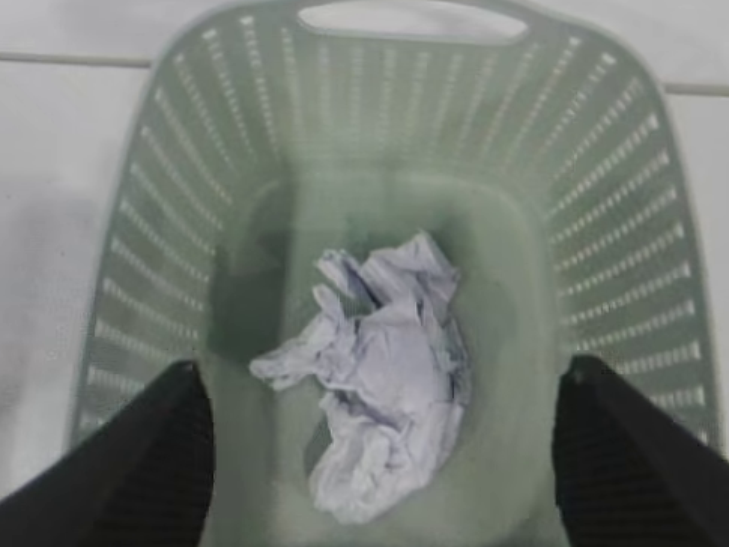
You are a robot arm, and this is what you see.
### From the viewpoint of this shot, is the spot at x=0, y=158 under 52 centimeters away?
Yep.

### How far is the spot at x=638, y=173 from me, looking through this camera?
21.7 centimeters.

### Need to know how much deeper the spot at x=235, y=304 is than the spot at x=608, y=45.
6.6 centimeters.

